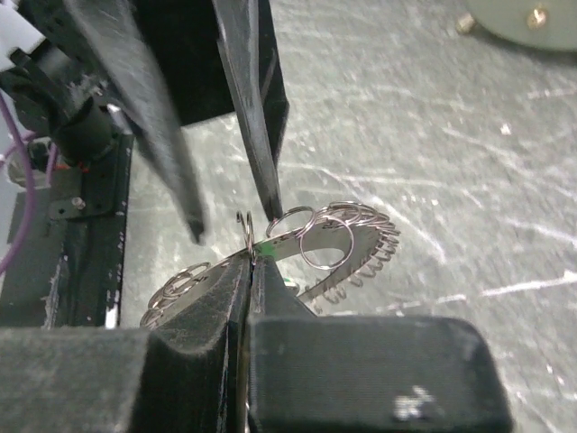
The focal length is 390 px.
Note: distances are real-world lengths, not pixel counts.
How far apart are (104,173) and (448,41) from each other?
0.477m

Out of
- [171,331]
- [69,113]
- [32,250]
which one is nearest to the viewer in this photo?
[171,331]

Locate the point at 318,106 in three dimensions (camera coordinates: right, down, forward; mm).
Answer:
(36, -135, 484)

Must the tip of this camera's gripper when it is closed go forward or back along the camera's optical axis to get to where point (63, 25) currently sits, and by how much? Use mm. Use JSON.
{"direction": "forward", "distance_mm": 101}

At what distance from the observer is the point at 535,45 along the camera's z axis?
1.618 feet

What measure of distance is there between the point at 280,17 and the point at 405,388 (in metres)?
0.629

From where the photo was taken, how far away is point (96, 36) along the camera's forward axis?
0.397ft

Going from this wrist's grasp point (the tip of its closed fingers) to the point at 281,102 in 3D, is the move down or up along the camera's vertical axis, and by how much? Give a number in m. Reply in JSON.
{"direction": "up", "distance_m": 0.071}

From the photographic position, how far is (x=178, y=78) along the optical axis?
167 millimetres

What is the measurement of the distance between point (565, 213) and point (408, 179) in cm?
15.4

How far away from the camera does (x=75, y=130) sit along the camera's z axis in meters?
0.394

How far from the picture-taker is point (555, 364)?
0.329 metres

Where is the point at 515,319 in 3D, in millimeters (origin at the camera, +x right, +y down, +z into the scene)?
(197, 90, 348)

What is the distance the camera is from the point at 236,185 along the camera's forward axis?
0.429 meters

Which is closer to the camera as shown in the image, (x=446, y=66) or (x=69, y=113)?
(x=69, y=113)

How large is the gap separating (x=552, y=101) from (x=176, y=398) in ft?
1.848

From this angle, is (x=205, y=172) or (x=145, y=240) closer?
(x=145, y=240)

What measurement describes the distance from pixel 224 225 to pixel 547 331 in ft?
1.010

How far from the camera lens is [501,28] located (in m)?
0.499

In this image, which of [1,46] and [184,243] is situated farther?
[184,243]

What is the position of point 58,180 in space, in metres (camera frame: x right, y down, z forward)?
(-0.261, -0.040, 0.428)

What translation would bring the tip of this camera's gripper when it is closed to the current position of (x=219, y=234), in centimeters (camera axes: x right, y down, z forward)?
(-5.9, 0.1, 25.0)

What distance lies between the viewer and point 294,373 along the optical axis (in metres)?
0.031

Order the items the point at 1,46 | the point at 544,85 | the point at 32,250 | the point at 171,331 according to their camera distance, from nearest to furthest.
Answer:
the point at 171,331 → the point at 1,46 → the point at 32,250 → the point at 544,85

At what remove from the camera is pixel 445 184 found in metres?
0.421

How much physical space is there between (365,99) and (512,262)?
24.7cm

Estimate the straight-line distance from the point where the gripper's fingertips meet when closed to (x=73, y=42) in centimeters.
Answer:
22.1
